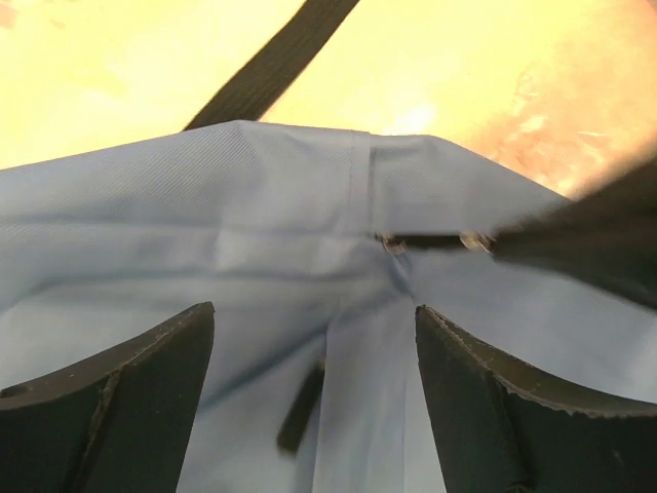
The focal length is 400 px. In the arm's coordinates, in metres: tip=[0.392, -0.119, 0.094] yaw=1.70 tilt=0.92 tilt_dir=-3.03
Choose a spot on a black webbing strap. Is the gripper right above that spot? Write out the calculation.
Black webbing strap: pixel (263, 79)
Where the gripper would land: (313, 304)
Error right in the image ≈ -0.031 m
Error up in the image ≈ 0.132 m
Image right, in the arm's axes = (cos(yaw), sin(yaw)) = (cos(1.70), sin(1.70)) = (-0.129, 0.992)
Image up, in the arm's axes = (-sin(yaw), cos(yaw)) = (-0.992, -0.129)
Move = error right × image right + error up × image up = -0.031 × (-0.129, 0.992) + 0.132 × (-0.992, -0.129) = (-0.127, -0.048) m
Target = tip + move = (0.392, -0.119) + (-0.127, -0.048) = (0.265, -0.167) m
Distance to move = √((-0.127)² + (-0.048)²) = 0.136 m
Lined up (within 0.02 m)? 0.136 ≥ 0.02, so no
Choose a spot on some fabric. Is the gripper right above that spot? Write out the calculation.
Fabric: pixel (252, 218)
Where the gripper would land: (313, 304)
Error right in the image ≈ -0.033 m
Error up in the image ≈ 0.047 m
Image right, in the arm's axes = (cos(yaw), sin(yaw)) = (cos(1.70), sin(1.70)) = (-0.129, 0.992)
Image up, in the arm's axes = (-sin(yaw), cos(yaw)) = (-0.992, -0.129)
Move = error right × image right + error up × image up = -0.033 × (-0.129, 0.992) + 0.047 × (-0.992, -0.129) = (-0.042, -0.039) m
Target = tip + move = (0.392, -0.119) + (-0.042, -0.039) = (0.350, -0.158) m
Distance to move = √((-0.042)² + (-0.039)²) = 0.057 m
Lined up (within 0.02 m)? 0.057 ≥ 0.02, so no
